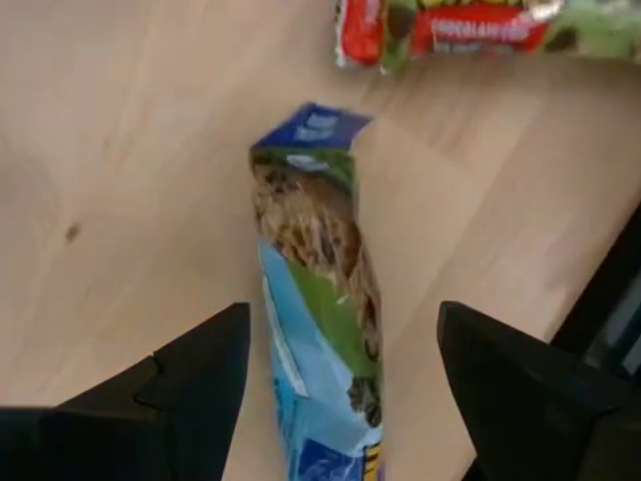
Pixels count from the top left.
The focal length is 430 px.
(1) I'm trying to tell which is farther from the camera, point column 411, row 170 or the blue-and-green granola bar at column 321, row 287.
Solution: Point column 411, row 170
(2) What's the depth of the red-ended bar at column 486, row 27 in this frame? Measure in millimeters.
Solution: 112 mm
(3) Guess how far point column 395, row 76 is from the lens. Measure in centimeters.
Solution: 12.7 cm
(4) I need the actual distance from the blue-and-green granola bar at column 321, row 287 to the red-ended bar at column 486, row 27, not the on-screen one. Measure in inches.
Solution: 3.1 in
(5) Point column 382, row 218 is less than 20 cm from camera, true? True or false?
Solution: True
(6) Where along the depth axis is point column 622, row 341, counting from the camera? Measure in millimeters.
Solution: 146 mm
